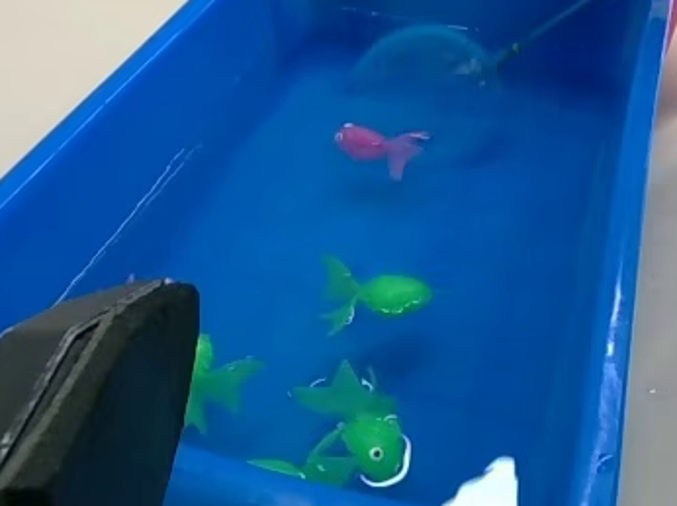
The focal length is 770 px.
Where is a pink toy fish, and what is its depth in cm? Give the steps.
Position in the image: (359, 143)
Edges: (340, 147), (415, 156)
Size in the image = √((415 − 340)² + (156 − 147)²) = 76 px
Physical size ≈ 3.4 cm
Depth = focal length × physical size ÷ size in the image = 770 × 3.4 ÷ 76 = 34.4 cm
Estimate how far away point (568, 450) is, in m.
0.195
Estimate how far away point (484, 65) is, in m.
0.383
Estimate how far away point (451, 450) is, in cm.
23.8
